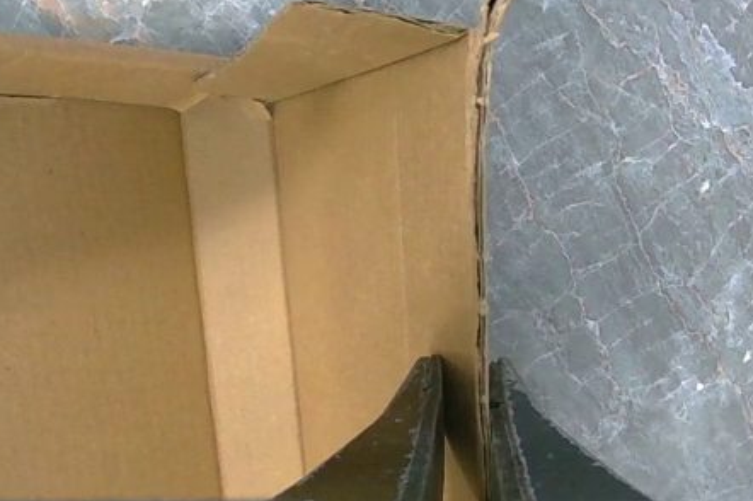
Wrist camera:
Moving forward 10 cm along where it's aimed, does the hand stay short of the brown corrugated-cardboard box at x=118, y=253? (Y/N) N
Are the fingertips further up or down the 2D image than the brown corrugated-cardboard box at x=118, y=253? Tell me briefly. The fingertips are further down in the 2D image.
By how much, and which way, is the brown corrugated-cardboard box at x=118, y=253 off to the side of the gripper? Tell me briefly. Something like 10.2 cm left.
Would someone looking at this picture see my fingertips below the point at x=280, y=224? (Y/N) Y.
